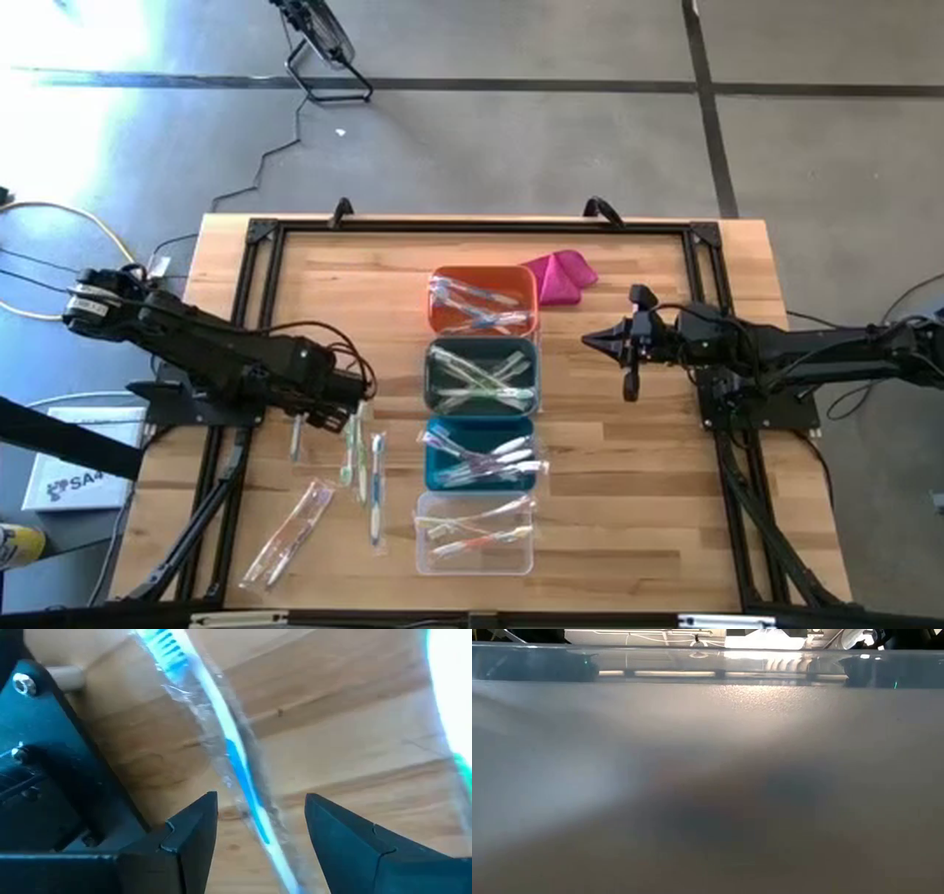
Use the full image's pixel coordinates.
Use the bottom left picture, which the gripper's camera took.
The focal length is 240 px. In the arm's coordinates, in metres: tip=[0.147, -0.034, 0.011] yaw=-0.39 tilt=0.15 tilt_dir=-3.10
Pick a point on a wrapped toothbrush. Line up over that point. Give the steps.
Wrapped toothbrush: pixel (236, 769)
Going straight down, the gripper lands at: (261, 787)
Offset right in the picture ≈ -0.014 m
Offset up in the picture ≈ 0.010 m
Picture right, in the arm's axes = (cos(yaw), sin(yaw)) = (cos(-0.39), sin(-0.39)) = (0.925, -0.380)
Picture up, in the arm's axes = (-sin(yaw), cos(yaw)) = (0.380, 0.925)
Move = offset right × picture right + offset up × picture up = -0.014 × (0.925, -0.380) + 0.010 × (0.380, 0.925) = (-0.009, 0.015) m
Goal = tip + move = (0.147, -0.034) + (-0.009, 0.015) = (0.138, -0.019) m
Distance to move = √((-0.009)² + 0.015²) = 0.017 m
Lined up already (within 0.02 m)? 0.017 < 0.02, so yes
